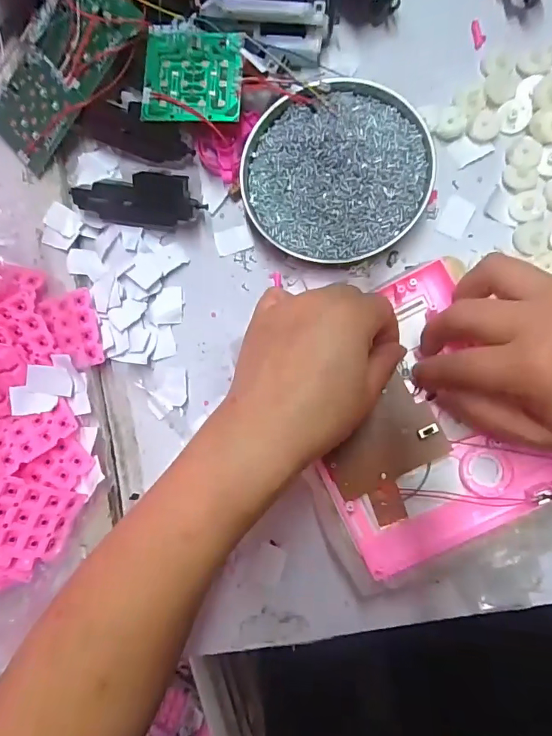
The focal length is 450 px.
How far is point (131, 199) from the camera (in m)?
0.340
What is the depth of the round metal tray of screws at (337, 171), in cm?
33.4
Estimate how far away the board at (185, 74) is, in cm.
33.1
